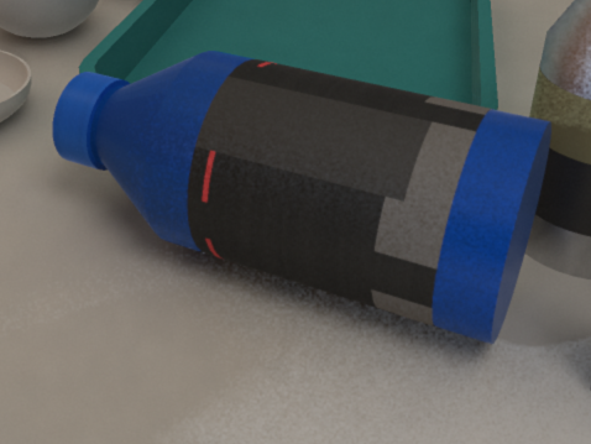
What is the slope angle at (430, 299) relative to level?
75°.
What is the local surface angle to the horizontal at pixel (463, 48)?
0°.
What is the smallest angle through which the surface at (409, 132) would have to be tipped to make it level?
24°.
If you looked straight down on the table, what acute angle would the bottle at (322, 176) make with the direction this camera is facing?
69°.
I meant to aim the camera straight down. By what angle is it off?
57°.
